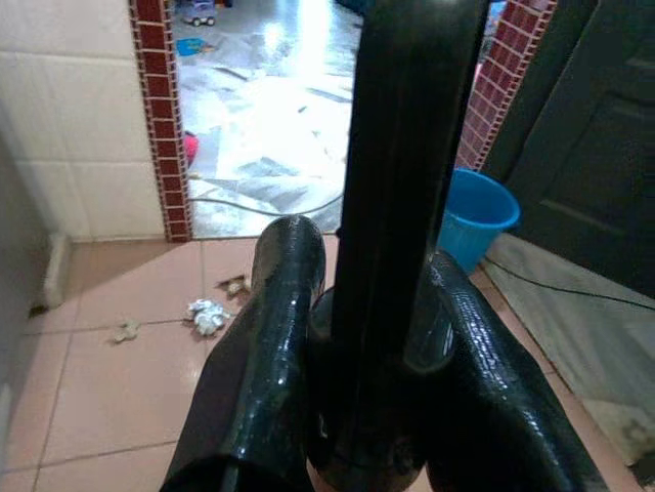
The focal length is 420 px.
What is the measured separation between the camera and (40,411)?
0.78 metres

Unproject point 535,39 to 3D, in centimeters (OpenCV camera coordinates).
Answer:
(49.7, -49.6, 100.0)

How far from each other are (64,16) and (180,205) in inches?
17.67

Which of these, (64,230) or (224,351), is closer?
(224,351)

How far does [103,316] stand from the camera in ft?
3.05

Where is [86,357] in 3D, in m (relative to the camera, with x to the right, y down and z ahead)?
(-0.503, 0.231, 0.860)

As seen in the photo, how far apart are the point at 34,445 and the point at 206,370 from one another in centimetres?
91.1

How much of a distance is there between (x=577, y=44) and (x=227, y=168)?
1.05 metres

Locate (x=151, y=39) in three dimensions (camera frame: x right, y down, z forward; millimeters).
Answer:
(-345, -399, 806)

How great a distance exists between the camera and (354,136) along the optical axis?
5.6cm

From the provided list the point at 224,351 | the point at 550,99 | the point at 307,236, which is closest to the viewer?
the point at 224,351

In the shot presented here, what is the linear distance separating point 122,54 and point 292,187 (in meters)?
0.66

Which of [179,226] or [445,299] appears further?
[179,226]

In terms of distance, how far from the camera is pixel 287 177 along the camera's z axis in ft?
4.66

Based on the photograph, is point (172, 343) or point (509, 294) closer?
point (172, 343)

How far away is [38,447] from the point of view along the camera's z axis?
2.426 ft

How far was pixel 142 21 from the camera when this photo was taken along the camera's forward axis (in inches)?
30.81

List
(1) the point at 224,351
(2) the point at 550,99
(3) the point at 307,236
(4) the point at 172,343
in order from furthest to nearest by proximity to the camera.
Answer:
(2) the point at 550,99 → (4) the point at 172,343 → (3) the point at 307,236 → (1) the point at 224,351

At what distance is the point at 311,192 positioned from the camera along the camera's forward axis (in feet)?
4.54

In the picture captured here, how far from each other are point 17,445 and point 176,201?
584mm

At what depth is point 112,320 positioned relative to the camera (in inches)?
36.41

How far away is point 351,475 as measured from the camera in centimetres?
6.8
